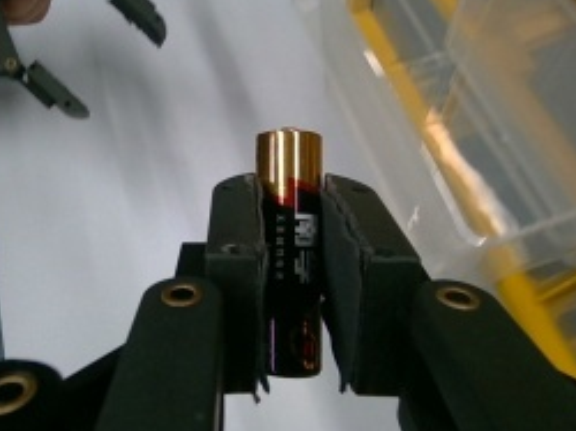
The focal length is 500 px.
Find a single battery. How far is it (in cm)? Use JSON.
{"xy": [289, 247], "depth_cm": 9.7}
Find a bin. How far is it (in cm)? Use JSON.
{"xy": [489, 74], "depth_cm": 24.6}
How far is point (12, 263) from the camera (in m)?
0.354
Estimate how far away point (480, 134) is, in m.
0.281
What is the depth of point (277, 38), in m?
0.425
